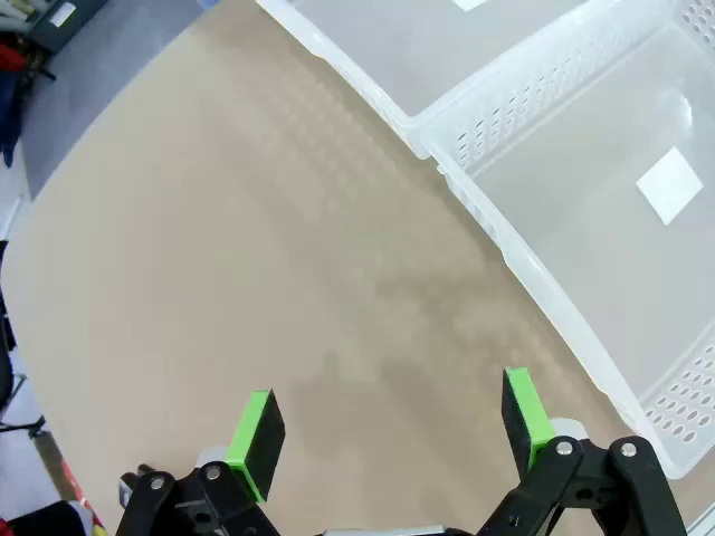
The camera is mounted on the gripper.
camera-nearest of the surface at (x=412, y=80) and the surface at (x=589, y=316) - The surface at (x=589, y=316).
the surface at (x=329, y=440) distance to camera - 0.249 m.
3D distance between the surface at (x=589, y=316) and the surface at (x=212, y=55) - 0.353 m.
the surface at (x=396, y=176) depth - 0.256 m.
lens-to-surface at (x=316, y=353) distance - 0.256 m.
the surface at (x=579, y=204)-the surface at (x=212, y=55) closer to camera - The surface at (x=579, y=204).
